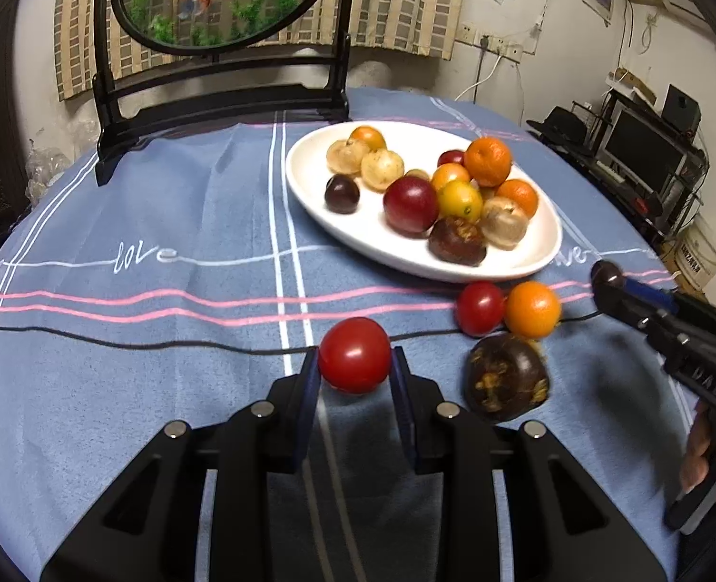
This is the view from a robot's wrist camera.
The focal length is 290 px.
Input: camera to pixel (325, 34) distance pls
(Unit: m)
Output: 0.624
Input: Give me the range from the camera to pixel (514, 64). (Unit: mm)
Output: 807
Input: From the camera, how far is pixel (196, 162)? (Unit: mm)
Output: 254
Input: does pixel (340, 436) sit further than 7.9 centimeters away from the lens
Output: Yes
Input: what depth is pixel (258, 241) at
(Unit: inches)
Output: 7.7
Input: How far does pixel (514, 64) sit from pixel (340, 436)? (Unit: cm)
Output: 138.5
